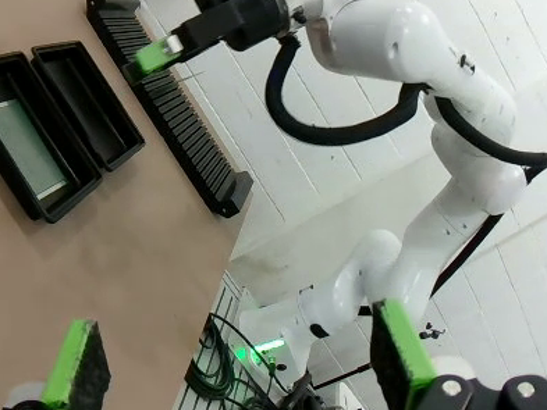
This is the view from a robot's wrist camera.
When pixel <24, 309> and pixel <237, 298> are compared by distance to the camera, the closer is pixel <24, 309>.
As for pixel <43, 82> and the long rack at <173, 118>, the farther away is the long rack at <173, 118>.
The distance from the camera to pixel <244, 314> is 1091 mm.
